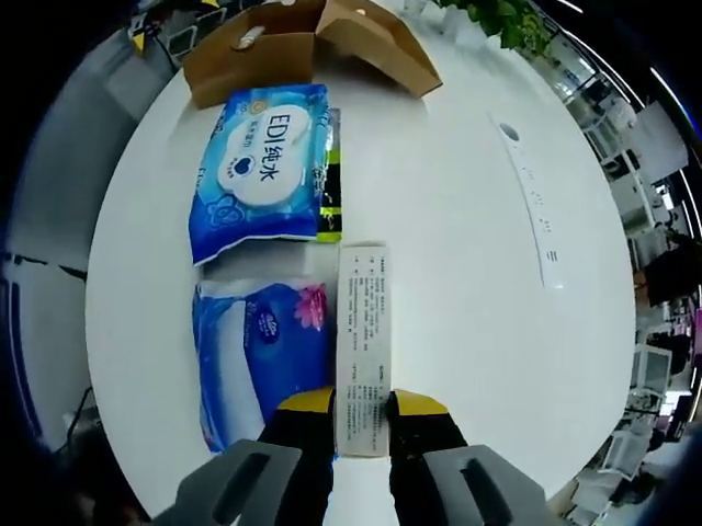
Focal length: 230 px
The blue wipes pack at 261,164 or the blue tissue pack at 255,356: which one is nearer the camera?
The closer one is the blue tissue pack.
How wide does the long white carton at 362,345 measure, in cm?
2.7 cm wide.
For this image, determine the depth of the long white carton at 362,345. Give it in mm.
109 mm, roughly.
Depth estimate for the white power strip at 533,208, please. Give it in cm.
23.9 cm or so.
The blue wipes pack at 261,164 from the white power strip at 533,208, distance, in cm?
Straight line: 32.1 cm.
